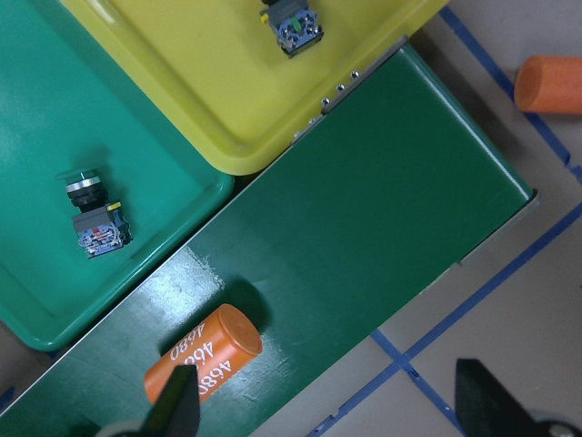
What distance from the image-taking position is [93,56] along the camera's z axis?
366 millimetres

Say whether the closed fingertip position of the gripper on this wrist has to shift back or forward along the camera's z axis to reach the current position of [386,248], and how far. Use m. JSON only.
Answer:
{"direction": "forward", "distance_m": 0.158}

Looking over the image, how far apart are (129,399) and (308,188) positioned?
22.3 cm

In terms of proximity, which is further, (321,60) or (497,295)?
(497,295)

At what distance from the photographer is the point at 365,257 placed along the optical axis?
0.320 metres

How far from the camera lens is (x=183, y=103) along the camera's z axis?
0.351 meters

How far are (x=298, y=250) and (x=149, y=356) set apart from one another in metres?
0.146

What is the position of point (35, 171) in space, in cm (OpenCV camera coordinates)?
(-23.4, -4.3, 38.2)

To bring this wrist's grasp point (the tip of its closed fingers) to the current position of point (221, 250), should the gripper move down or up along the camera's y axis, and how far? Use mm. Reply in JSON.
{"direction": "up", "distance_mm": 33}

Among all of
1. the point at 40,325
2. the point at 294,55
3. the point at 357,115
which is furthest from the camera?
the point at 40,325

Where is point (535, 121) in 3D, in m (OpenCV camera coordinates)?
(0.216, -0.087, 0.377)

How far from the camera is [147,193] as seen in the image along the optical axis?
1.264 ft

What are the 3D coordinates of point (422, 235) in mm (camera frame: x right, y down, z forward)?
(97, 12, 316)

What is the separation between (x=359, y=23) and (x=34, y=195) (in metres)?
0.329

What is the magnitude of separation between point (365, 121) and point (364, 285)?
0.401ft

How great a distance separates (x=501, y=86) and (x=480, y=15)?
0.210ft

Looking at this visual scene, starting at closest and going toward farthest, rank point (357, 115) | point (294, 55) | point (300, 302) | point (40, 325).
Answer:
point (357, 115), point (300, 302), point (294, 55), point (40, 325)

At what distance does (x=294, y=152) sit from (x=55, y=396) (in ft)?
0.901

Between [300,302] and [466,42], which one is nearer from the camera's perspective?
[300,302]

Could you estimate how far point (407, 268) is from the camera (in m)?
0.320

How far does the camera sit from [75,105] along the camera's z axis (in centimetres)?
37.3

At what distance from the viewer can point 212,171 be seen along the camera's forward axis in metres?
0.372

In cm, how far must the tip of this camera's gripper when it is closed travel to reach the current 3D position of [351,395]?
28.5

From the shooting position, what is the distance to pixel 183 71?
14.49 inches

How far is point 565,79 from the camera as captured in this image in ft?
1.090

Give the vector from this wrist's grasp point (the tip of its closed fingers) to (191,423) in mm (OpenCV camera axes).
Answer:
(-44, 8, -25)
